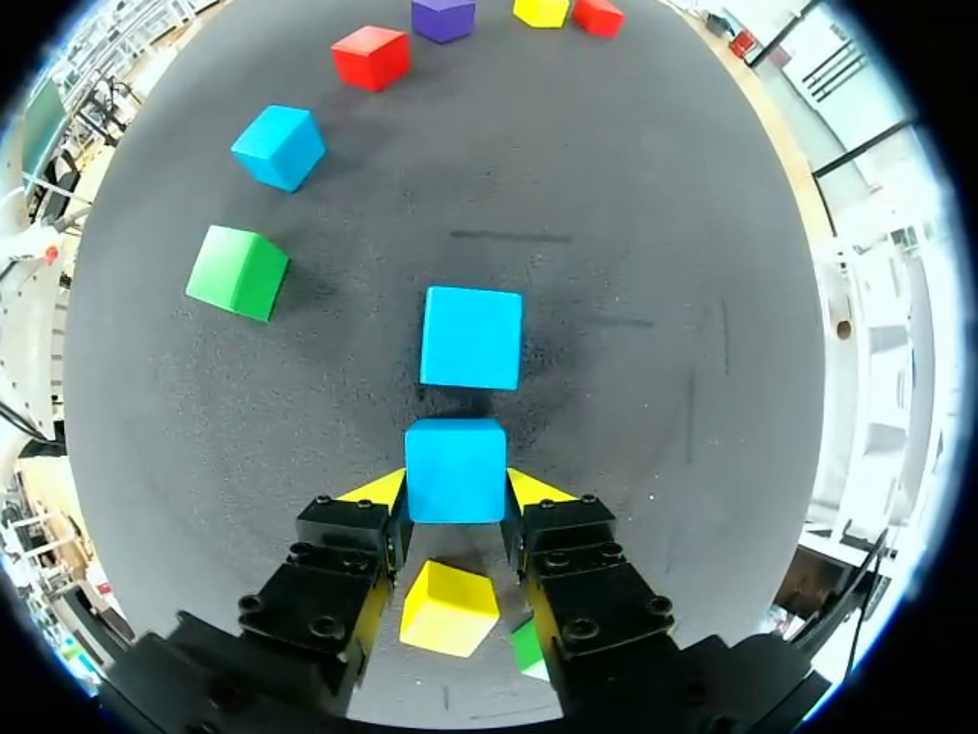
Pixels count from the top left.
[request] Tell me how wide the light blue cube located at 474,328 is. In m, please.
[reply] 0.029 m
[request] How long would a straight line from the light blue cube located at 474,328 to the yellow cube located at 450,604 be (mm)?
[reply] 99 mm
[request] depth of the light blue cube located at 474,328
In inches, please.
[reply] 3.8 in
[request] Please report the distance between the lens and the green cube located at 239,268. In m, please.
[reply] 0.092 m
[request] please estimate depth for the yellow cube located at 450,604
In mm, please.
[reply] 91 mm
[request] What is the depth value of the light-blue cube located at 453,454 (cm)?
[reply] 8.9 cm
